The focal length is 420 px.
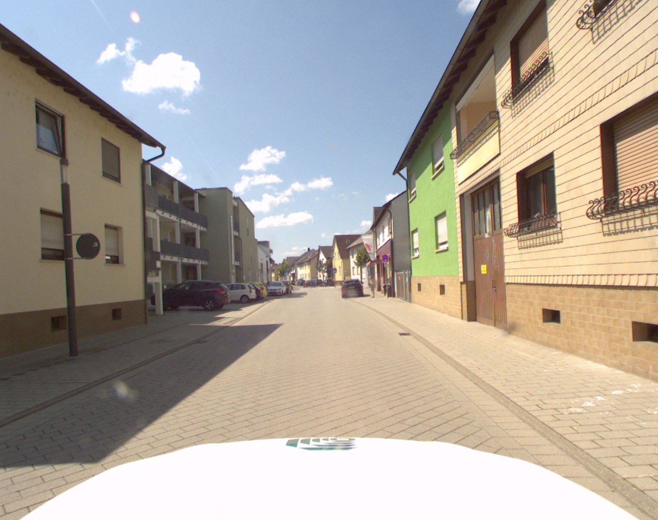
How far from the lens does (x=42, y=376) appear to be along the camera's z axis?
7.50m

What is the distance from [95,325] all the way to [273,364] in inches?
319

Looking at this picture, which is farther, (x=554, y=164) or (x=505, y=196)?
(x=505, y=196)

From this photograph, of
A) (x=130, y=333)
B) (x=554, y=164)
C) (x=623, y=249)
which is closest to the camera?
(x=623, y=249)

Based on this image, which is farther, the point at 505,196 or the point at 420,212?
the point at 420,212

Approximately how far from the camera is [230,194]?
40781mm

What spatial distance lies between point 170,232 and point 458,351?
30.7m

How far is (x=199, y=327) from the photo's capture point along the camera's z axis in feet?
50.0

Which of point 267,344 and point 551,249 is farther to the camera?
point 267,344

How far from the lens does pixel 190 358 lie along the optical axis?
9.04 meters

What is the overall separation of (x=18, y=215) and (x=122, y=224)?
4974 mm

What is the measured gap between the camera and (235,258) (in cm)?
4152

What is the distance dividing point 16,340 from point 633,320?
12.2 m

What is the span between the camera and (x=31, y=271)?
10.4 m

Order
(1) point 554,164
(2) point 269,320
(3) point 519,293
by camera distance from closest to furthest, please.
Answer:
(1) point 554,164
(3) point 519,293
(2) point 269,320

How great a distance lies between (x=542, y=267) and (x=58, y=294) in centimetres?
1191

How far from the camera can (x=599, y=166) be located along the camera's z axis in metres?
6.46

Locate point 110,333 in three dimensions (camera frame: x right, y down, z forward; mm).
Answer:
(-7248, 2402, 13748)

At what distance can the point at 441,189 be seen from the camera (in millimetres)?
15827

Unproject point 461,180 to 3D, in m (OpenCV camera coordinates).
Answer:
(4.02, -2.37, 13.26)

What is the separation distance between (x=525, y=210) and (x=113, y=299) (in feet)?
41.6

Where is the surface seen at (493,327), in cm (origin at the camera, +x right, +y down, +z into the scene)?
(442, 182, 1159)

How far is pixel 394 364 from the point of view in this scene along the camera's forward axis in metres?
7.55
